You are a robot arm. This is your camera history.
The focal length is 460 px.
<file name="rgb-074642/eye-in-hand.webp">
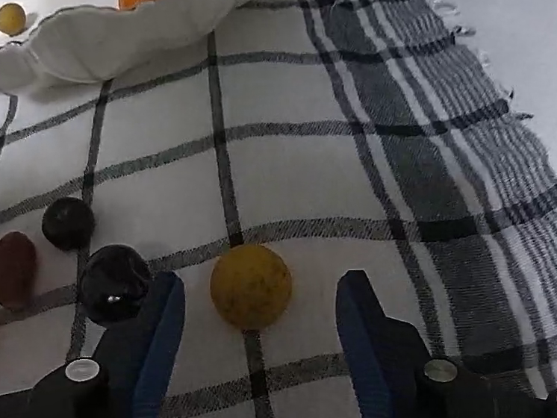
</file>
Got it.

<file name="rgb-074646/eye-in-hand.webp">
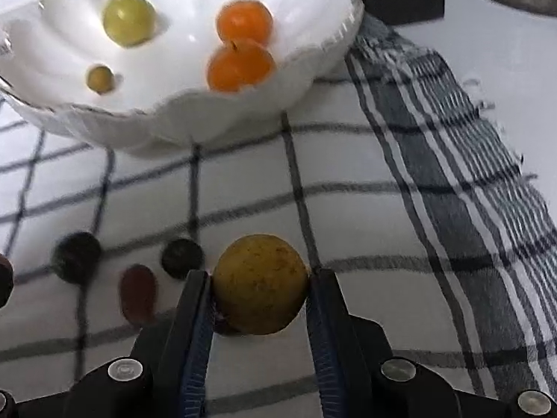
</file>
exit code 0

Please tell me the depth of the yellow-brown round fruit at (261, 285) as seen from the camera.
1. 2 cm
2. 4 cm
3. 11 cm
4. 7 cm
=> 3
